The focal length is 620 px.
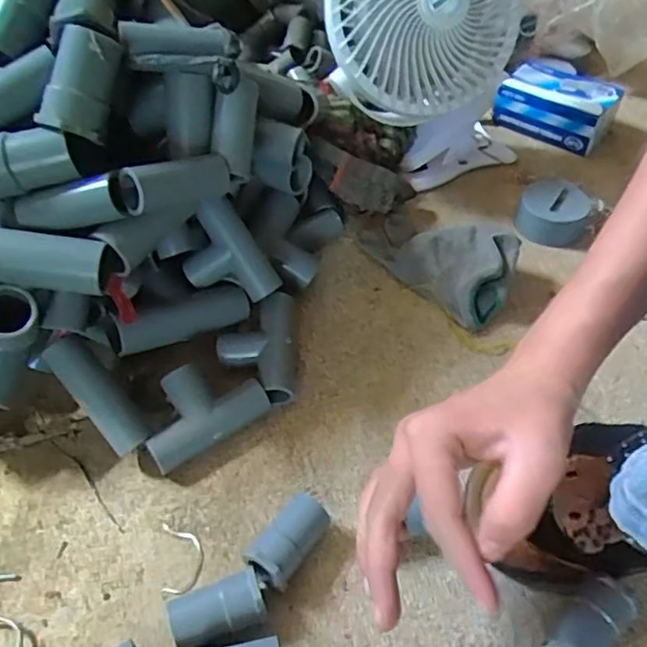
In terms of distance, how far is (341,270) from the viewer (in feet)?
1.850

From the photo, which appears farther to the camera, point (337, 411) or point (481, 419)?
point (337, 411)

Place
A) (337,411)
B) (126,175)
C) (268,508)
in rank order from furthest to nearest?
1. (337,411)
2. (268,508)
3. (126,175)

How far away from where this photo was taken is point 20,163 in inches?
14.43

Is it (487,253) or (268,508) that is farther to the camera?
(487,253)

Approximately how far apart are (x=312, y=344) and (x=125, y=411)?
6.19 inches

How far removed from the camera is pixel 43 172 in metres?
0.369

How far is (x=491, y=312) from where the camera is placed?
50.9 centimetres

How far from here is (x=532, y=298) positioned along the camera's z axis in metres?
0.539

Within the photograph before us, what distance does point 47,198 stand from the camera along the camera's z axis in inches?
14.81

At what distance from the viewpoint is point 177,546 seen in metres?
0.393

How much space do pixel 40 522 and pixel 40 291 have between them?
0.154 m

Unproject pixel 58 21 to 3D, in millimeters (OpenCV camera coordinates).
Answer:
(-161, -183, 373)

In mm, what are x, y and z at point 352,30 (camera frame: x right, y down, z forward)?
(25, -246, 518)

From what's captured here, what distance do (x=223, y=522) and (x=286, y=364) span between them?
0.118 metres

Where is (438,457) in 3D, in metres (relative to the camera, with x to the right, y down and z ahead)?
(0.051, 0.060, 0.276)

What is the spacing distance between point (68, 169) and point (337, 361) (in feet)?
0.787

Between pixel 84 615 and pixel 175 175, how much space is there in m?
0.272

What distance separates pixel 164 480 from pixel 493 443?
9.55 inches

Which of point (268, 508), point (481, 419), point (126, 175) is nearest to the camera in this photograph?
point (481, 419)

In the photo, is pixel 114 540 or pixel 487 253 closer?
pixel 114 540

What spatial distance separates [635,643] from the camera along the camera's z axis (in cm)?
35.3

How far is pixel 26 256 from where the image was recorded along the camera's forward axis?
37.3 centimetres
